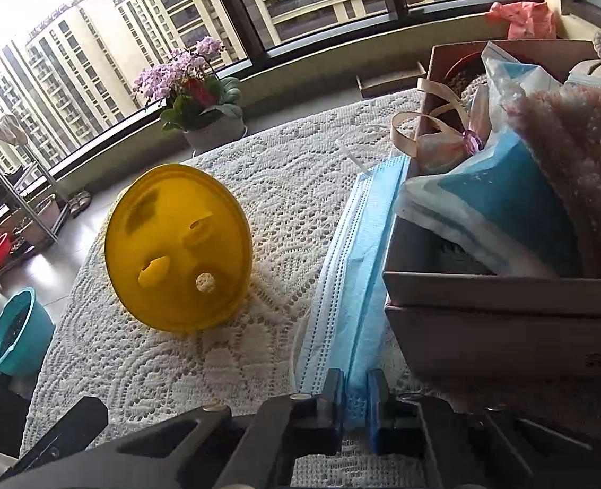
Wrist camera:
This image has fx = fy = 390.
**depth from camera for the spot at pixel (x=237, y=217)
Use metres.**
0.23

**Camera-to-spot at pixel (x=32, y=188) range in metres?**
2.08

**Let me check the distance from the spot at pixel (x=244, y=16) to the spot at pixel (x=258, y=463). Use metres.**
1.88

**Find the depth of the spot at pixel (x=334, y=162). Use metres.**
0.29

**depth from camera for the spot at pixel (x=244, y=16)
Use metres.**
1.58

